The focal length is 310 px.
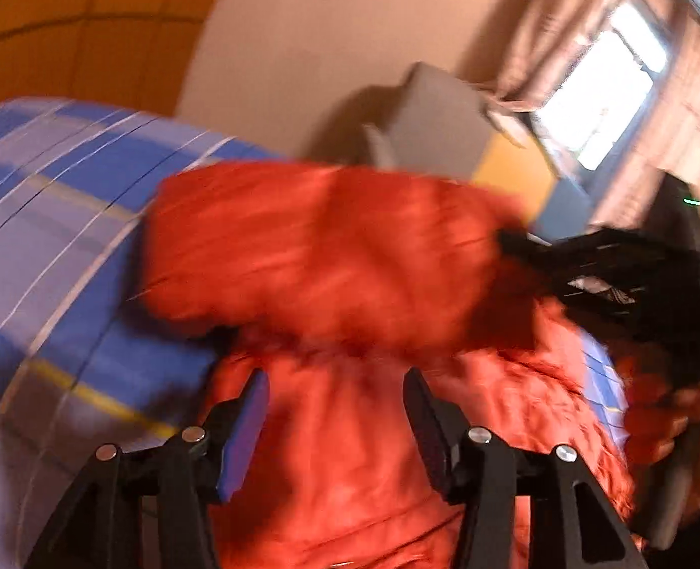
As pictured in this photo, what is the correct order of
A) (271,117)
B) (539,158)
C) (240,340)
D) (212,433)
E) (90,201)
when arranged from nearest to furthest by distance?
(212,433)
(240,340)
(90,201)
(539,158)
(271,117)

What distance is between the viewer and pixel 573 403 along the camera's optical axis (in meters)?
0.318

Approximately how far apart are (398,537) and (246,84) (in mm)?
1534

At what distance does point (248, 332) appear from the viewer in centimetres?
17.6

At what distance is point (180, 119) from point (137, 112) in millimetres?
1128

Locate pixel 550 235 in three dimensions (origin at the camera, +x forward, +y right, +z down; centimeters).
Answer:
(122.7, 94.4, -24.2)

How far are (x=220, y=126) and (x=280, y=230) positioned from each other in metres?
1.445

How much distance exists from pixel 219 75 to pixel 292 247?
1.447 metres

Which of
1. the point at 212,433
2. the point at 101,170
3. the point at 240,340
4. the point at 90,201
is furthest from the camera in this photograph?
the point at 101,170

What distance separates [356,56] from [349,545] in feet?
4.771

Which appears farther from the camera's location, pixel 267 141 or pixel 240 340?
pixel 267 141

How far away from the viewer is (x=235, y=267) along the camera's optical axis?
0.490 feet

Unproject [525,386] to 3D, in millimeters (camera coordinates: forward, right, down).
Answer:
(274, 184, 103)

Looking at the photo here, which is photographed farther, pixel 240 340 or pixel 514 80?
pixel 514 80

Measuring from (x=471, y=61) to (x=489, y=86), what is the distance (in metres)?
0.176

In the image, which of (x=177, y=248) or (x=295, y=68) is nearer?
(x=177, y=248)

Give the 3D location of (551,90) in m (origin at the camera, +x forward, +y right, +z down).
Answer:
(0.864, 0.816, -0.788)

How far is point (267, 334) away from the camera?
0.174 meters

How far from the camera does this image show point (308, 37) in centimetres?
100.8

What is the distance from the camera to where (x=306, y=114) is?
1.239 metres

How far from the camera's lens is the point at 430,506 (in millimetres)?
142

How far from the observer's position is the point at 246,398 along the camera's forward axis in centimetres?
8.9

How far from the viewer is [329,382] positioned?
176 millimetres
